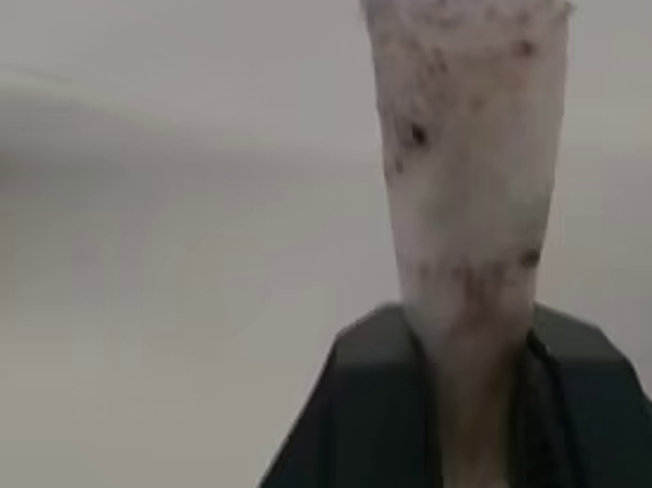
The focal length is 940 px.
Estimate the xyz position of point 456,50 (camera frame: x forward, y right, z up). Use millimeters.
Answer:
(66, 9, 14)

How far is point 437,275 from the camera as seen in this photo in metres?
0.08

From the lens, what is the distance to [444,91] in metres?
0.07

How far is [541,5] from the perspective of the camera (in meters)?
0.07

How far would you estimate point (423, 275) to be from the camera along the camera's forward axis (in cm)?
7.8

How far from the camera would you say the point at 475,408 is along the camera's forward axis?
8.6cm

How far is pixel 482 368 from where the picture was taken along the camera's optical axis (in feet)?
0.27

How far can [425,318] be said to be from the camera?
0.08 metres

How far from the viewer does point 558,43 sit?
0.07 meters

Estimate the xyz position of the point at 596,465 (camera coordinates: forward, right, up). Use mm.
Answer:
(68, 20, -16)

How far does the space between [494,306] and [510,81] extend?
21 millimetres

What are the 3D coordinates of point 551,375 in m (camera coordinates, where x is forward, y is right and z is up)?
(0.079, 0.019, -0.011)

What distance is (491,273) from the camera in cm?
7.6
